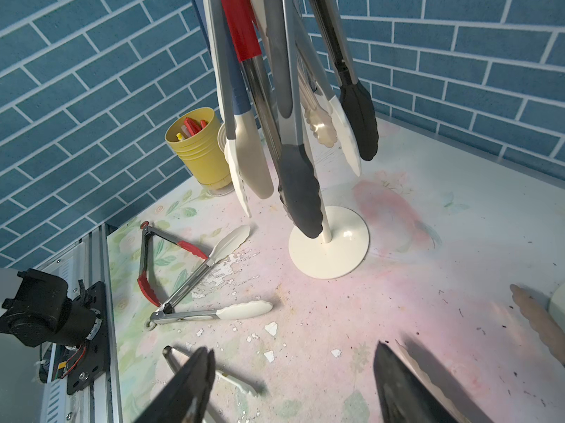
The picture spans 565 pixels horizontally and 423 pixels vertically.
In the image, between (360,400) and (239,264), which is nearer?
(360,400)

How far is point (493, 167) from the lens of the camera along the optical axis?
0.41 metres

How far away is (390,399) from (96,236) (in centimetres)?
78.6

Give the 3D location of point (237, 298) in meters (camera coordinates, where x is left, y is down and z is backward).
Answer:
(0.077, 0.142, -0.412)

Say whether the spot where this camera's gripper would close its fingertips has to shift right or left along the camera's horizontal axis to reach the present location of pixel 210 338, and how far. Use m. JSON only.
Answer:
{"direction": "left", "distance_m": 0.119}

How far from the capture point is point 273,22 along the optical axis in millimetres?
140

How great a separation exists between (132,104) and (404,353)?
0.72 m

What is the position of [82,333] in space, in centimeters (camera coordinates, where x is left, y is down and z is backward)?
(36.4, 20.8, -43.1)

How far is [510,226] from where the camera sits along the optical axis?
1.131 feet

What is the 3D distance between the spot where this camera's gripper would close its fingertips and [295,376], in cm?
27.0

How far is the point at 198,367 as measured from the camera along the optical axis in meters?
0.08

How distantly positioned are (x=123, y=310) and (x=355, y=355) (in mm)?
448

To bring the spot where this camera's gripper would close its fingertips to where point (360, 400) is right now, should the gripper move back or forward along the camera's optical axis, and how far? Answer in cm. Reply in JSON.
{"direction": "forward", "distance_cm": 18.5}

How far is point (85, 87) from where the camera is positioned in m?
0.53

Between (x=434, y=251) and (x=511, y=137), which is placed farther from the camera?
(x=511, y=137)

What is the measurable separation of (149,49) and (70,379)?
2.076ft

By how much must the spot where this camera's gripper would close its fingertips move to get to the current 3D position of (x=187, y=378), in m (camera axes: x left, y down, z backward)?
(0.032, -0.004, 0.019)

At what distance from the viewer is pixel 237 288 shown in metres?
0.42

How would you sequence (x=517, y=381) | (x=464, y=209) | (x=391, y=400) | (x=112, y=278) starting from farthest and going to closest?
1. (x=112, y=278)
2. (x=464, y=209)
3. (x=517, y=381)
4. (x=391, y=400)

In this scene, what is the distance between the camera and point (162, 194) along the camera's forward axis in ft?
2.41

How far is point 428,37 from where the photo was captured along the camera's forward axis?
0.43 m

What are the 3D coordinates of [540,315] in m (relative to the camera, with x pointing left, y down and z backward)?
(-0.298, 0.112, -0.268)

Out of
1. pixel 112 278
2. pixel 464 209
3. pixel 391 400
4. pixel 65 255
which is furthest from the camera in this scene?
pixel 65 255

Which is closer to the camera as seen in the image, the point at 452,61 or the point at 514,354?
the point at 514,354

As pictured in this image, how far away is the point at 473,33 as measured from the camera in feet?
1.23

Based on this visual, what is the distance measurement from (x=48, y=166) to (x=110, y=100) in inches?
7.89

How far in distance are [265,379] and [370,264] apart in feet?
0.72
